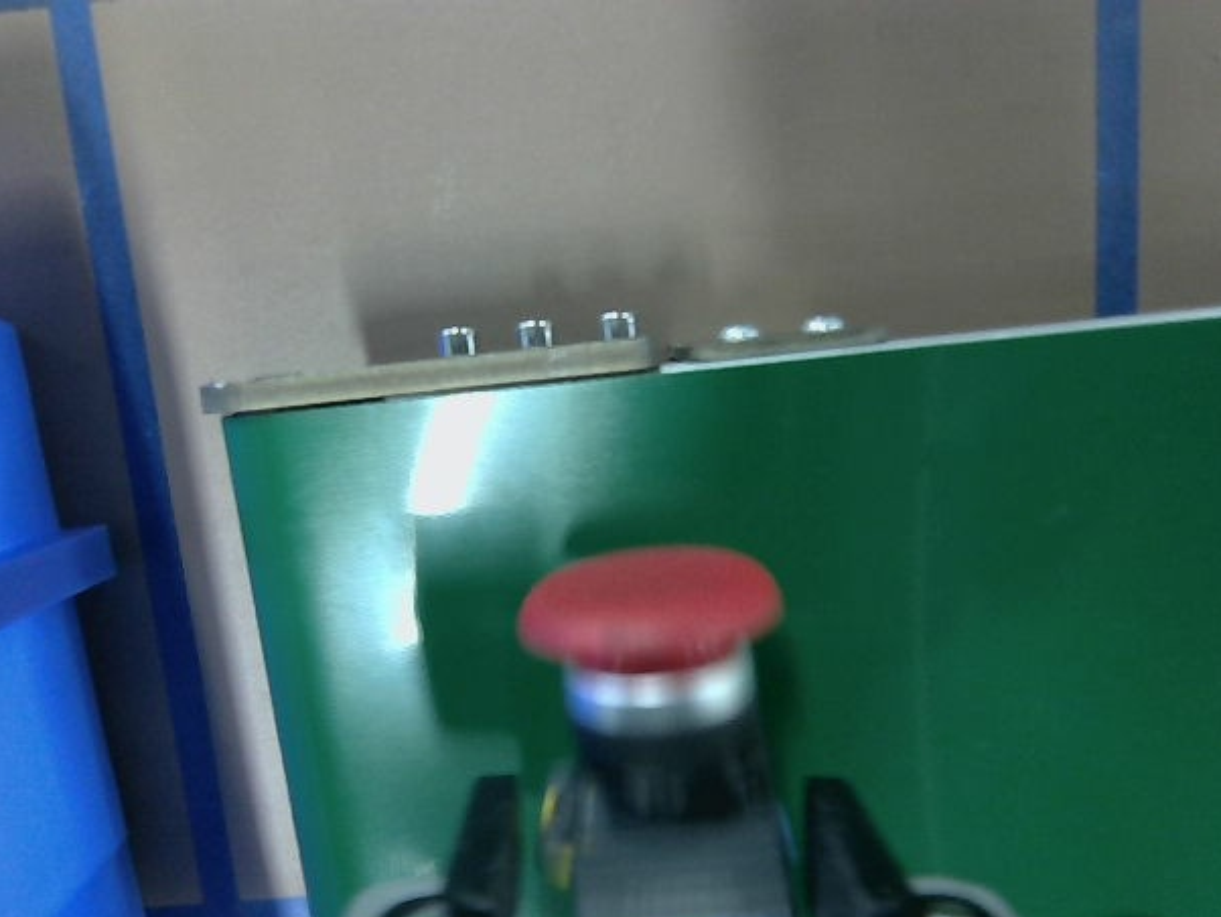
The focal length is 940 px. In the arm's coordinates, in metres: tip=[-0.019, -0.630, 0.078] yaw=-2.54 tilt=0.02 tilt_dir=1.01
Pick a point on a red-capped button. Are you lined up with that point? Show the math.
Red-capped button: at (643, 609)
Going straight down, the gripper lands at: (674, 828)
Offset right in the picture: about -0.004 m
Offset up in the picture: about 0.038 m
Picture right, in the arm's axes = (cos(yaw), sin(yaw)) = (cos(-2.54), sin(-2.54)) = (-0.824, -0.566)
Picture up, in the arm's axes = (-sin(yaw), cos(yaw)) = (0.566, -0.824)
Move = offset right * picture right + offset up * picture up = -0.004 * (-0.824, -0.566) + 0.038 * (0.566, -0.824) = (0.025, -0.029) m
Goal = tip + move = (-0.019, -0.630) + (0.025, -0.029) = (0.006, -0.659) m
Distance to move = sqrt(0.025^2 + (-0.029)^2) = 0.038 m
Lined up (within 0.02 m)? 0.038 >= 0.02, so no
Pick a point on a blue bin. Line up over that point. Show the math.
Blue bin: at (43, 901)
Going straight down, the gripper lands at: (674, 828)
Offset right in the picture: about -0.142 m
Offset up in the picture: about -0.039 m
Picture right, in the arm's axes = (cos(yaw), sin(yaw)) = (cos(-2.54), sin(-2.54)) = (-0.824, -0.566)
Picture up, in the arm's axes = (-sin(yaw), cos(yaw)) = (0.566, -0.824)
Move = offset right * picture right + offset up * picture up = -0.142 * (-0.824, -0.566) + (-0.039) * (0.566, -0.824) = (0.095, 0.113) m
Goal = tip + move = (-0.019, -0.630) + (0.095, 0.113) = (0.076, -0.517) m
Distance to move = sqrt(0.095^2 + 0.113^2) = 0.148 m
Lined up before the move (within 0.02 m)? 0.148 >= 0.02, so no
